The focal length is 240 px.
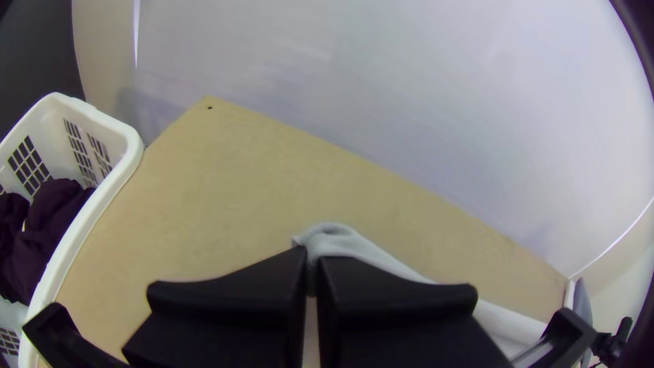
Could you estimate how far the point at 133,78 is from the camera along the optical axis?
491 mm

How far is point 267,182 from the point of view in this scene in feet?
0.82

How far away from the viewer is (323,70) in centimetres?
36.7

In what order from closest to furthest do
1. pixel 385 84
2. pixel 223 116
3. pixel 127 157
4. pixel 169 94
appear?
pixel 127 157 → pixel 223 116 → pixel 385 84 → pixel 169 94

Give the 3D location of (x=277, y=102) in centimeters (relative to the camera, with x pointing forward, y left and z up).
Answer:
(43.6, 6.4, 16.8)

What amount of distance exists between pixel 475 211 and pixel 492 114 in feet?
0.80

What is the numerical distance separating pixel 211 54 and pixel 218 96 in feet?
0.33

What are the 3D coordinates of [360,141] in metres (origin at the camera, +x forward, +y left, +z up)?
(0.442, -0.096, 0.091)

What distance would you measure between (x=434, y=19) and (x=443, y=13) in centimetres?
1.8

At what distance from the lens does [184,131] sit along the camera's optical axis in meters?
0.26

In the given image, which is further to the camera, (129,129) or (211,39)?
(211,39)

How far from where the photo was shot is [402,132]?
40.1 cm

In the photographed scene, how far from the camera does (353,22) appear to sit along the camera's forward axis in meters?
0.29

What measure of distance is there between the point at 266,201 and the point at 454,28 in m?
0.36

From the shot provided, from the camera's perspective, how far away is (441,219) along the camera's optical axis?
30.0cm

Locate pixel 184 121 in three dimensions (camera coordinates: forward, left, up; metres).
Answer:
(0.269, 0.166, 0.088)

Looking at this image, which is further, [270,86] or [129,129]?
[270,86]

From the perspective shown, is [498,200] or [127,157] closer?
[127,157]

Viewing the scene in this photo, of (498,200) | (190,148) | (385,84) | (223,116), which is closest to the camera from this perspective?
(190,148)

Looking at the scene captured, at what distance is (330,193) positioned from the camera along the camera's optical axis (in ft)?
0.88

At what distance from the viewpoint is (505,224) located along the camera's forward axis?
0.44m

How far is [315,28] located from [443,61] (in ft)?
0.69

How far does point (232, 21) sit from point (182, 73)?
193 millimetres
